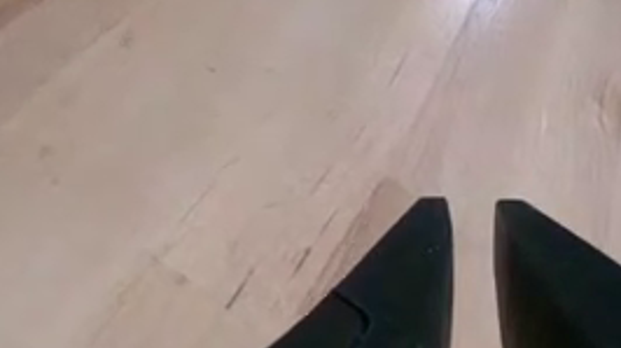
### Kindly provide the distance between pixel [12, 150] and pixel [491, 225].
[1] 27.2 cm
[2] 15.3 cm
2

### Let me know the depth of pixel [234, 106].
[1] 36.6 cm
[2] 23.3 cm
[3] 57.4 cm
2

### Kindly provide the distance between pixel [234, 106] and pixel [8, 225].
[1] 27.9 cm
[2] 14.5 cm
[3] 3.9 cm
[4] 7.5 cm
4

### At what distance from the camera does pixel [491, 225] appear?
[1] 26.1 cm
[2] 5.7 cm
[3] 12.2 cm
1

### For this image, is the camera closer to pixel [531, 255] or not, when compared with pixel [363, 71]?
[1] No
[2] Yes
2

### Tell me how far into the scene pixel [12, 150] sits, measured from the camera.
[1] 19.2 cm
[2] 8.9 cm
1

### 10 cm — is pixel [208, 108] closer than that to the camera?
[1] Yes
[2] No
2

